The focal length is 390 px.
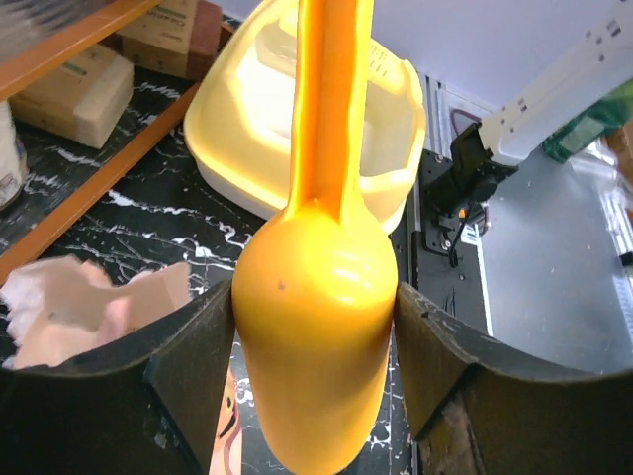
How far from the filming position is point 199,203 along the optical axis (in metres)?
0.474

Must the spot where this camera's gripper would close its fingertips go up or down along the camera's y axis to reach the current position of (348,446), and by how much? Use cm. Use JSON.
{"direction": "down", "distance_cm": 6.5}

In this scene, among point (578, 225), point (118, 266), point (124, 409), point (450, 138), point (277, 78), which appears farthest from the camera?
point (578, 225)

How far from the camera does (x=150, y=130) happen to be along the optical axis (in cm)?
46.4

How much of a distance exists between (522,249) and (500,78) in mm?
374

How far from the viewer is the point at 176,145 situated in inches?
19.49

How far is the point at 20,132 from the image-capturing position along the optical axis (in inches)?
16.56

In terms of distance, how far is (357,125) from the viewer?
0.382 ft

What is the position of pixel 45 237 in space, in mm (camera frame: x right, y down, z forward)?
(-263, -3, 368)

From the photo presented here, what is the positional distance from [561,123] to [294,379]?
1.534ft

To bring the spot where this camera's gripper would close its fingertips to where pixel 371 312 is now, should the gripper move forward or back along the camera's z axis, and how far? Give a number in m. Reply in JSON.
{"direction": "back", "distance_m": 0.029}

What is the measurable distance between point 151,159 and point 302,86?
1.354 ft

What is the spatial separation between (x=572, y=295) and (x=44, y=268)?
774 millimetres

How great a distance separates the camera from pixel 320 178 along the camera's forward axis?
4.95 inches

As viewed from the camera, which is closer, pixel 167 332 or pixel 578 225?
pixel 167 332

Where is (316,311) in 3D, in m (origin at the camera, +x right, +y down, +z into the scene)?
(0.000, 0.021, 0.114)

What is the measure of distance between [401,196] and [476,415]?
0.373m

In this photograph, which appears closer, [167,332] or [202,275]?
[167,332]

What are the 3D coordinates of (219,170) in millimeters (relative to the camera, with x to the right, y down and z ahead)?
(-104, -74, 405)

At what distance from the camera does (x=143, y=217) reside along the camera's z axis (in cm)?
43.9

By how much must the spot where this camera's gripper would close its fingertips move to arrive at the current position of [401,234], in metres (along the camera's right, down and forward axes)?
(0.129, -0.030, 0.443)

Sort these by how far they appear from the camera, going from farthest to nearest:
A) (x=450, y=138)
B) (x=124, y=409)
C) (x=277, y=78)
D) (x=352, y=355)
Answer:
1. (x=450, y=138)
2. (x=277, y=78)
3. (x=352, y=355)
4. (x=124, y=409)

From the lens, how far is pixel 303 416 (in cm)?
13.9

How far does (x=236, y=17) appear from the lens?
26.41 inches

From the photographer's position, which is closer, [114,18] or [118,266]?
[114,18]

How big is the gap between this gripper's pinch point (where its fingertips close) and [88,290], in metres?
0.128

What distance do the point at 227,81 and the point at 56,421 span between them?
1.194ft
